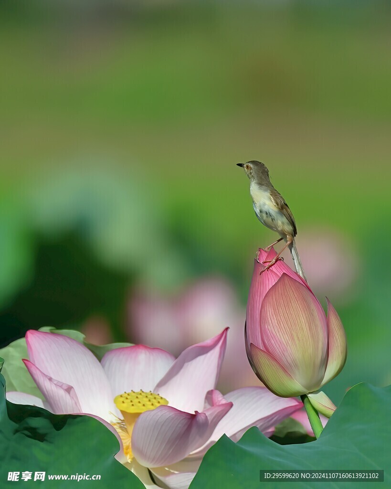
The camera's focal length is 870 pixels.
I'd like the distance from the camera to the surface at (203, 384).
Answer: Roughly 703 mm from the viewpoint.
Give me the range from the camera to the bird at (272, 210).
Answer: 716 mm from the camera.
Work out whether the surface at (67, 346) or the surface at (17, 361) is the more distant one.
Answer: The surface at (17, 361) lies farther out.
